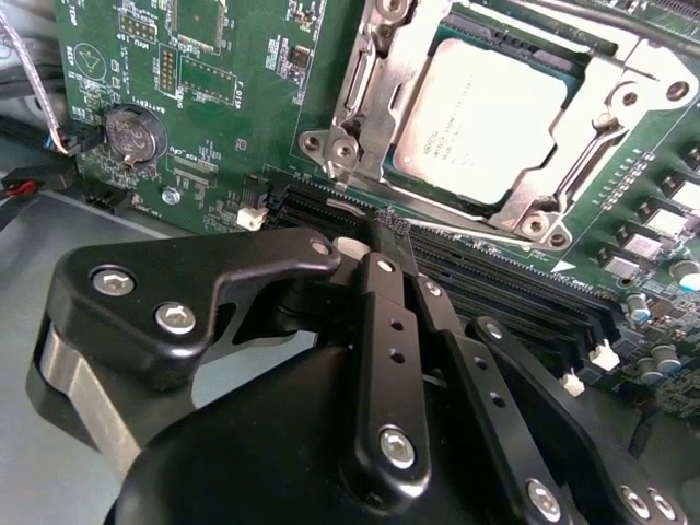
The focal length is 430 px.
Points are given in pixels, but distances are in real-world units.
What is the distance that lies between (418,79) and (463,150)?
2.6 centimetres

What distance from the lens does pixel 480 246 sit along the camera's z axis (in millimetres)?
163

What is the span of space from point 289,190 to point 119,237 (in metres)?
0.080

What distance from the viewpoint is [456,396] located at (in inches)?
3.45

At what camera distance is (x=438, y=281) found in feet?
0.578

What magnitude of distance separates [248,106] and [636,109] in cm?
11.9

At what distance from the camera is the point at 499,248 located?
0.532 ft

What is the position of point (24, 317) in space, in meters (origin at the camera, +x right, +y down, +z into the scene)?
(-0.110, 0.020, 0.145)

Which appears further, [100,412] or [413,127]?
[413,127]

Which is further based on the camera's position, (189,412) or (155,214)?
(155,214)

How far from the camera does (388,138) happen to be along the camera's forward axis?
138 mm

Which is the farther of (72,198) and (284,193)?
(72,198)

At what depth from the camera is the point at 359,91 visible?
0.132 m

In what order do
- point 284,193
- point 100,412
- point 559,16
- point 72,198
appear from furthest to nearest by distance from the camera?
point 72,198, point 284,193, point 559,16, point 100,412

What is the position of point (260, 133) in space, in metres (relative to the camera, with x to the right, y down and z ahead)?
(-0.032, -0.045, 0.156)

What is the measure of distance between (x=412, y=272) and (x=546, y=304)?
0.075 meters

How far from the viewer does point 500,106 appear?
0.124 meters

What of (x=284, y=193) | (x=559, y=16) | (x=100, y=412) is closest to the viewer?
(x=100, y=412)

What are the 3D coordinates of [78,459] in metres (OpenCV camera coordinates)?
(-0.076, 0.056, 0.120)

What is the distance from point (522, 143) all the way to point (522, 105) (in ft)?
0.038

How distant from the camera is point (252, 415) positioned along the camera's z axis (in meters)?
0.067

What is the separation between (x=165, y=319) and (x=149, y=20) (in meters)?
0.117

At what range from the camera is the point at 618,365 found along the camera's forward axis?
18.6cm
